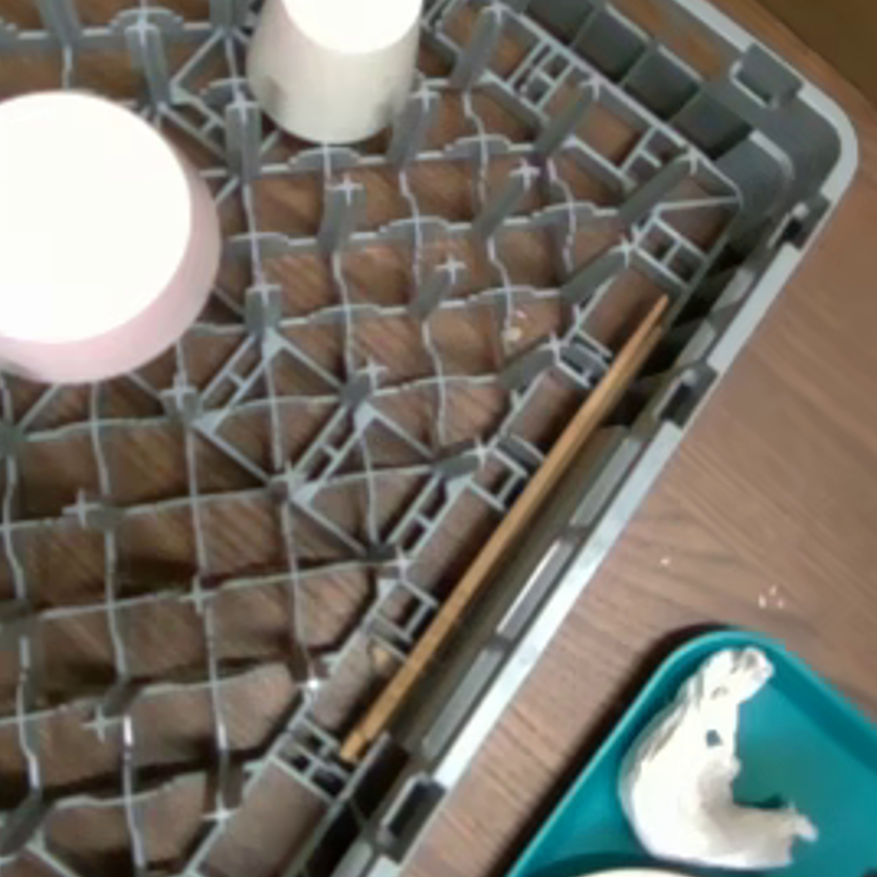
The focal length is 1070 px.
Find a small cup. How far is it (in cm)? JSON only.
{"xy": [335, 40], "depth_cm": 41.8}
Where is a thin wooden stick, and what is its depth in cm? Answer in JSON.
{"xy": [626, 361], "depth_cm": 50.9}
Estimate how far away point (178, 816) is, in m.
0.436
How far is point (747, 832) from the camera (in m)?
0.468
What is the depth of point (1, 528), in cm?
44.2
